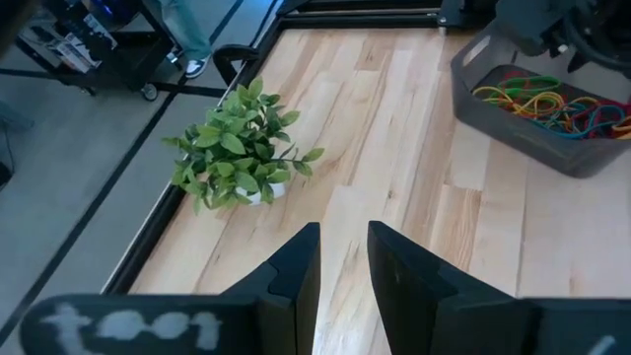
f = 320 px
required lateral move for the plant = left
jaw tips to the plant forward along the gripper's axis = 20 centimeters
